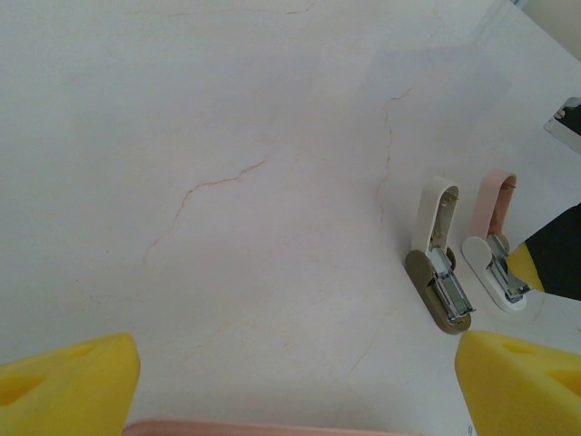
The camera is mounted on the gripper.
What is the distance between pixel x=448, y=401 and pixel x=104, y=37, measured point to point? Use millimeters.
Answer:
411 mm
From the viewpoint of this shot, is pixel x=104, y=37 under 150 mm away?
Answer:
no
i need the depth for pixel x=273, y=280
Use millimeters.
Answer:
245 mm
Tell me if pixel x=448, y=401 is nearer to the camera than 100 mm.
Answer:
no
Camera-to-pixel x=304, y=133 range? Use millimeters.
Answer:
331 mm
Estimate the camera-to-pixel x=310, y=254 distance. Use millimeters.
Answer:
264 mm
